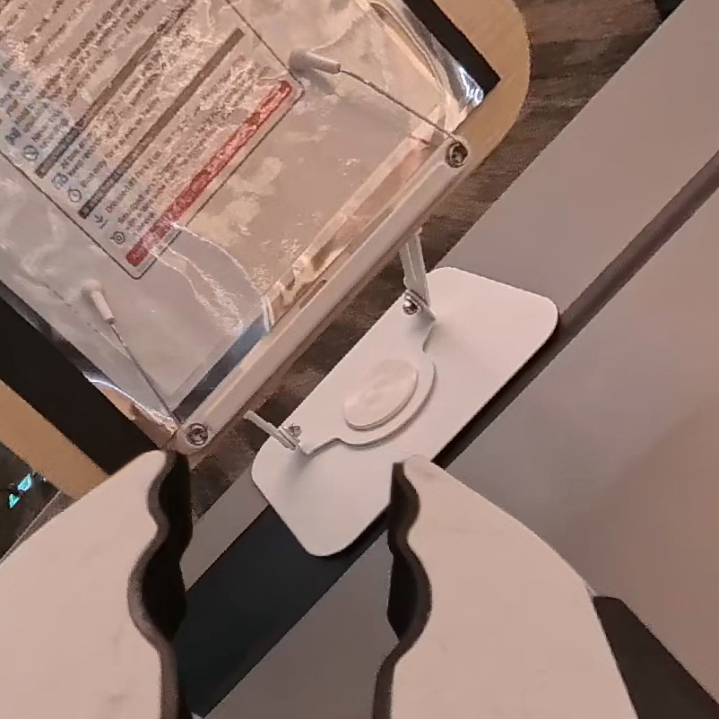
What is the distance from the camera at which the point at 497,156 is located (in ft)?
7.43

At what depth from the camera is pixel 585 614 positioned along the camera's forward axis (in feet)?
0.29

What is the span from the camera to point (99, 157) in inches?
14.69

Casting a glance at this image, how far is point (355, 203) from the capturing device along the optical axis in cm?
39.6

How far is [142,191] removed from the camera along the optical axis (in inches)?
14.88

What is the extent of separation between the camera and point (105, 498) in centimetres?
10.7

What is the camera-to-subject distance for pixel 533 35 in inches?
103.75

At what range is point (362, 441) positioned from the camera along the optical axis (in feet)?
1.66
